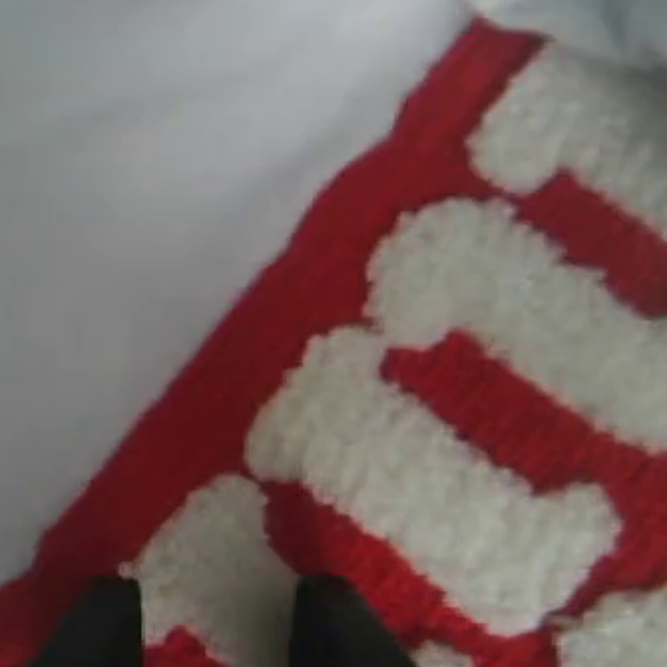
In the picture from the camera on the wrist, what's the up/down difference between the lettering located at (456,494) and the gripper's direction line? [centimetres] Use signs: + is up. +1.9
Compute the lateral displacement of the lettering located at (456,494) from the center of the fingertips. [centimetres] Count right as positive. +2.9
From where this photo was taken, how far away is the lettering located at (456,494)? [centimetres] 11.4
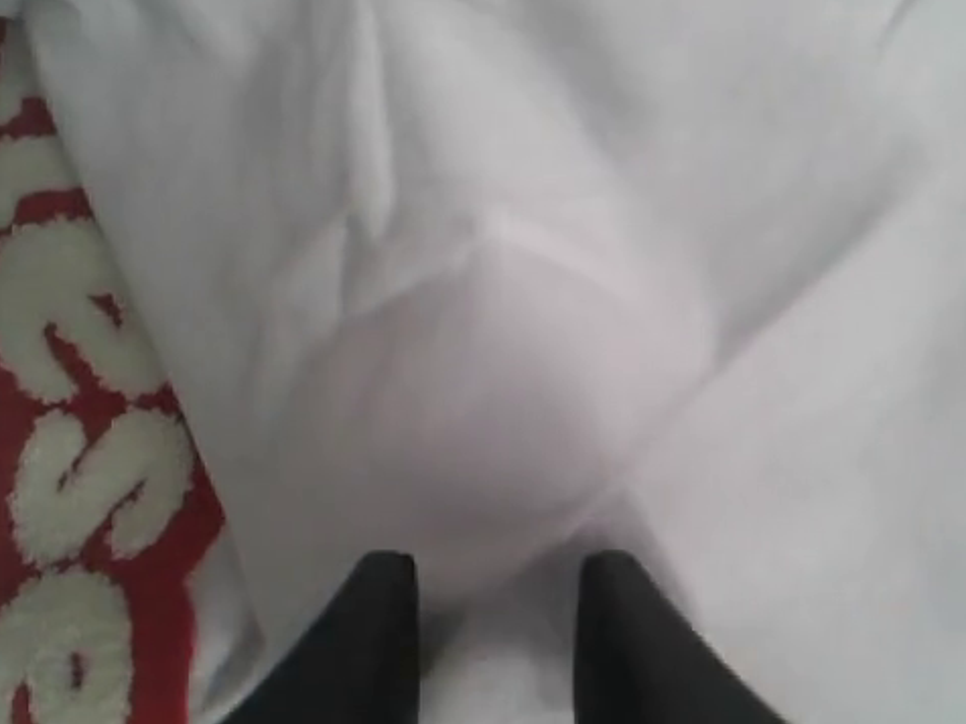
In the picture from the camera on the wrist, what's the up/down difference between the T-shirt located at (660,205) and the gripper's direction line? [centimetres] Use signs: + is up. +3.7
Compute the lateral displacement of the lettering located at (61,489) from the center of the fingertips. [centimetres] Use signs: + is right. -8.7
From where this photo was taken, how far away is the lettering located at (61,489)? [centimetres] 20.6
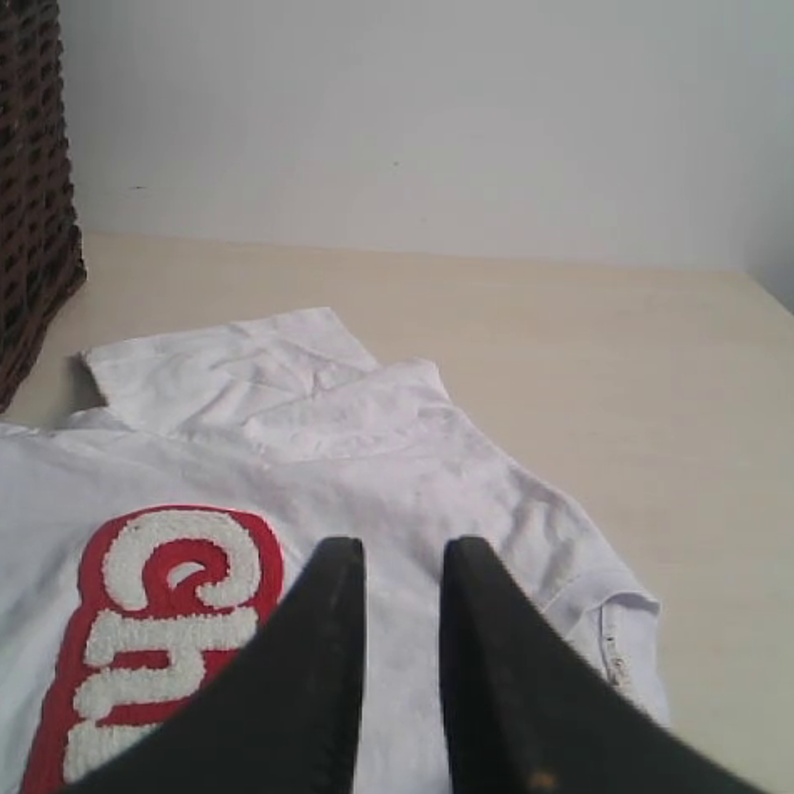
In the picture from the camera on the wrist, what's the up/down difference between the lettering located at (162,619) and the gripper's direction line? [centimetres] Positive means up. -13.0
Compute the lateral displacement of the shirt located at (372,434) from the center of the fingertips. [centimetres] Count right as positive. -1.2
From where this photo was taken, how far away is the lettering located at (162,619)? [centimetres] 31.8
